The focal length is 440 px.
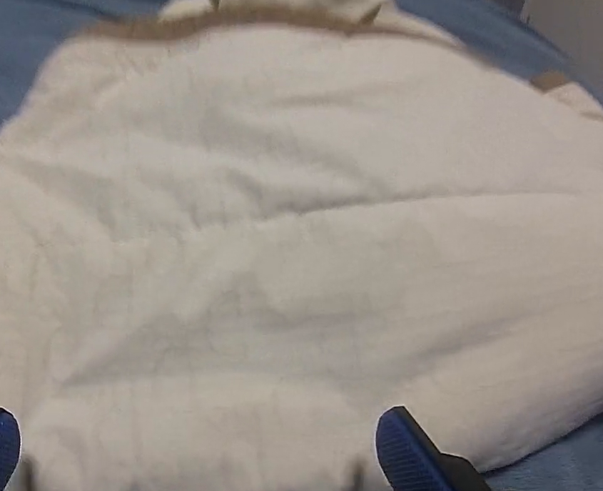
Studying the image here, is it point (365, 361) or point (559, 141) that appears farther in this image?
point (559, 141)

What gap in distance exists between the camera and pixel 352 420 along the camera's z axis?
134 mm

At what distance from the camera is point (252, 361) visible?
13.5cm

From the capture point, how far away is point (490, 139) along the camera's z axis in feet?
0.74

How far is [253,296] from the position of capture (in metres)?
0.14

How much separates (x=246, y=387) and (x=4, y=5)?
580 mm

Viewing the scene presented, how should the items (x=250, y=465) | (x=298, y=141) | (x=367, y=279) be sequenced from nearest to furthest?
(x=250, y=465), (x=367, y=279), (x=298, y=141)

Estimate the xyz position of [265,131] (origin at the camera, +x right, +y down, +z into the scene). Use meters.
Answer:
(-0.015, -0.051, 0.192)

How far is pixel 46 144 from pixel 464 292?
20.0cm

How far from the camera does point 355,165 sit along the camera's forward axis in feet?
0.61

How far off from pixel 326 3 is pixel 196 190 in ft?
0.76

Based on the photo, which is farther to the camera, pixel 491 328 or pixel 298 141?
pixel 298 141

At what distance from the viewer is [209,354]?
0.13 metres

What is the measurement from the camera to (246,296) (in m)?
0.14

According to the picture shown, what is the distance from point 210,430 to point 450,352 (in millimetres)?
87

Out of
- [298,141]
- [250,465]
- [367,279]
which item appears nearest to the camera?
[250,465]

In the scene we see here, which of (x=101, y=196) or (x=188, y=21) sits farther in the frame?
(x=188, y=21)

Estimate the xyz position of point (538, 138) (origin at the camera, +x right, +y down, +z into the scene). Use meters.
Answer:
(0.156, -0.070, 0.248)

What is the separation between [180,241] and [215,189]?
0.03 m

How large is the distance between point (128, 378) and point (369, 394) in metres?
0.08

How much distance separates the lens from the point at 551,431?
160 millimetres

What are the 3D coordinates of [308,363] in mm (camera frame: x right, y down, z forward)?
(3, 38, 138)

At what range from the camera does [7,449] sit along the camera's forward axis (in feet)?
0.28
